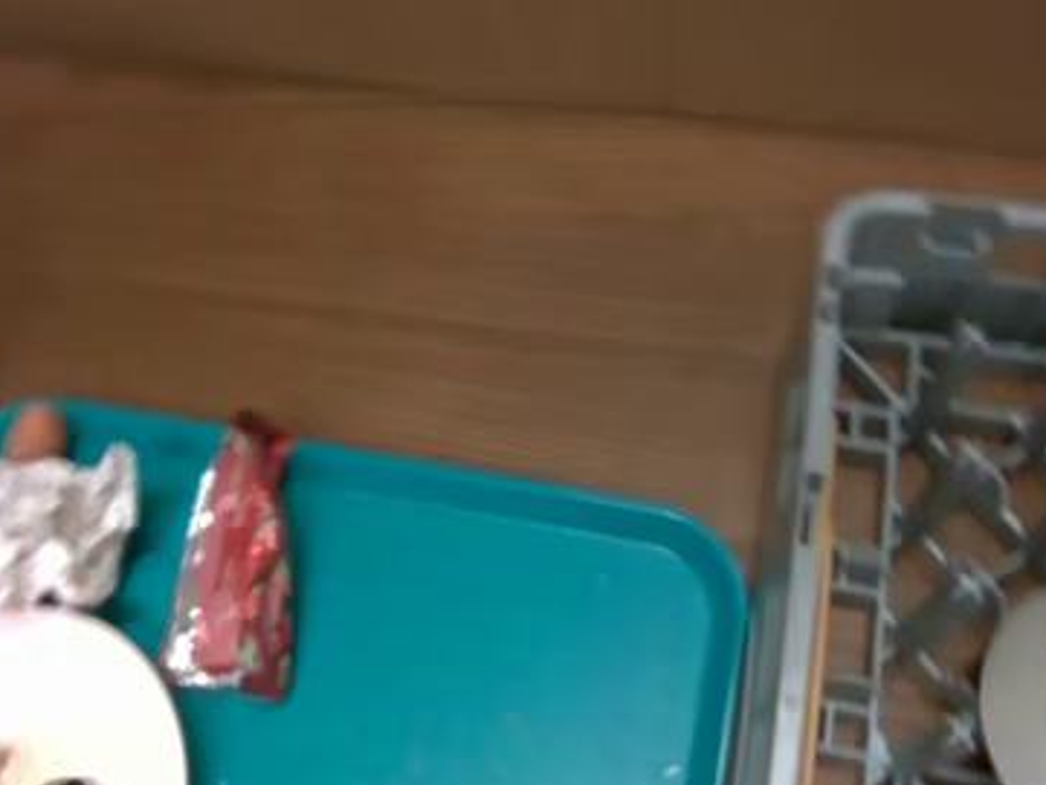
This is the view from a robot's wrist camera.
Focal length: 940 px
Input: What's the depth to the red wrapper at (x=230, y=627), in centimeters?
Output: The depth is 40.9 centimeters.
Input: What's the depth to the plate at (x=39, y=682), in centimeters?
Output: The depth is 43.0 centimeters.
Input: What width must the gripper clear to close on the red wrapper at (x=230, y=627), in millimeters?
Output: roughly 47 millimeters
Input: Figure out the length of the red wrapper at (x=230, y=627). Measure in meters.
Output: 0.120 meters.
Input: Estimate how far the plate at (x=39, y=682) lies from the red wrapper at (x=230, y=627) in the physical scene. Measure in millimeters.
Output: It's about 101 millimeters.
